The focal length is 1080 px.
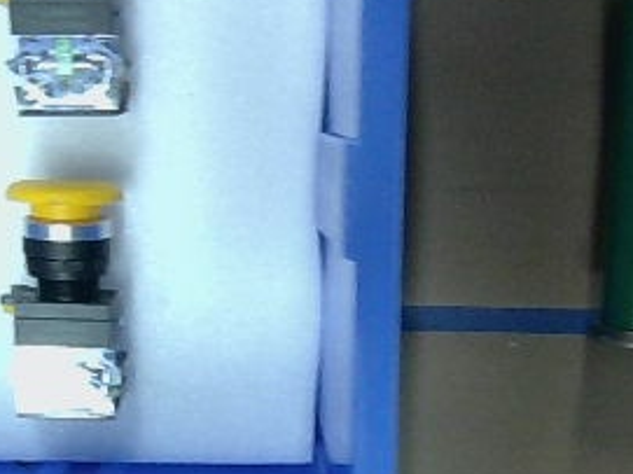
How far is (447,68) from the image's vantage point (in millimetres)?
409

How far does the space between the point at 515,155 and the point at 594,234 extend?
0.044m

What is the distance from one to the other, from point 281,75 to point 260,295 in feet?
0.248

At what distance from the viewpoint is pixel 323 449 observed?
0.359 meters

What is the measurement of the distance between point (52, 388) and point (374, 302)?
134 millimetres

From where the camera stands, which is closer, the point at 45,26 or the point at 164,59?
the point at 45,26

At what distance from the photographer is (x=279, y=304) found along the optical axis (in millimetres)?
381

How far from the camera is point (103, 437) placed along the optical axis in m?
0.385

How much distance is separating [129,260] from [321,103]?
8.6 cm

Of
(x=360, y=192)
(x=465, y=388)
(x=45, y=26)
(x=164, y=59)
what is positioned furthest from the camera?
(x=465, y=388)

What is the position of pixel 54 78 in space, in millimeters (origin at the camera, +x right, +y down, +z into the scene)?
(-82, -50, 346)

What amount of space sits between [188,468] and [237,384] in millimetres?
36

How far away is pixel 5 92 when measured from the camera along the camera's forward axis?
37.3 centimetres

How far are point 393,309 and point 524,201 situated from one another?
15.4 centimetres

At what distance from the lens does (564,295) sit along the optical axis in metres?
0.422

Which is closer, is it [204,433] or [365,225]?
[365,225]

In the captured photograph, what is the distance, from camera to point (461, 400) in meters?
0.424

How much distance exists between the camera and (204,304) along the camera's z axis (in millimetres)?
381

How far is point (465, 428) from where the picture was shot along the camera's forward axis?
42.6 cm

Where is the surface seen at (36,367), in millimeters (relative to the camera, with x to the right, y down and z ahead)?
(-93, 43, 354)

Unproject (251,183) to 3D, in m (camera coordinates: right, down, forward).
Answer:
(-0.023, -0.018, 0.377)

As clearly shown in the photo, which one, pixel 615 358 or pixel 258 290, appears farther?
pixel 615 358

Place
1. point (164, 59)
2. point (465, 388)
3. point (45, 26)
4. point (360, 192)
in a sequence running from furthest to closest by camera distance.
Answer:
point (465, 388) → point (164, 59) → point (45, 26) → point (360, 192)
